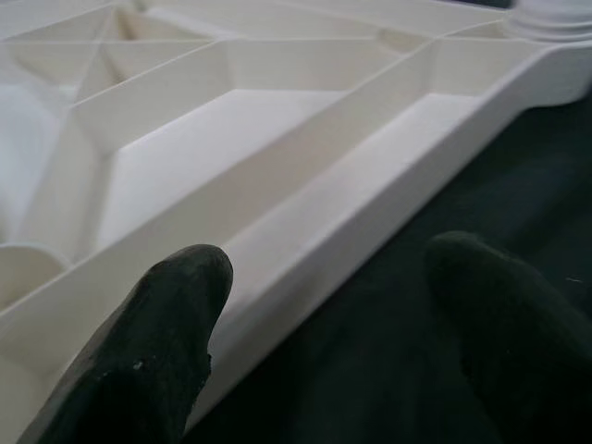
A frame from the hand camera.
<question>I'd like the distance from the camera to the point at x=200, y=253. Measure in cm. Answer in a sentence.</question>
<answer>The point at x=200, y=253 is at a depth of 8.5 cm.</answer>
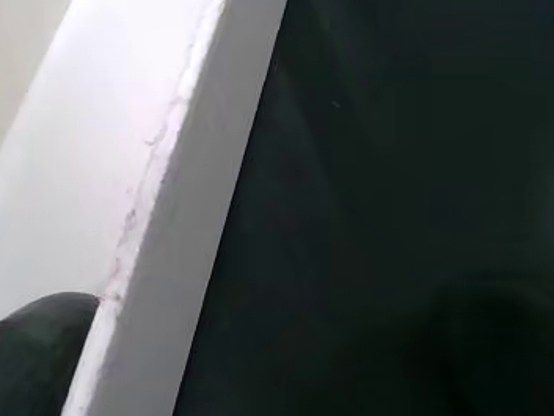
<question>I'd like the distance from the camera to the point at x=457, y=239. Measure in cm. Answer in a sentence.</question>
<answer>The point at x=457, y=239 is at a depth of 11.0 cm.</answer>
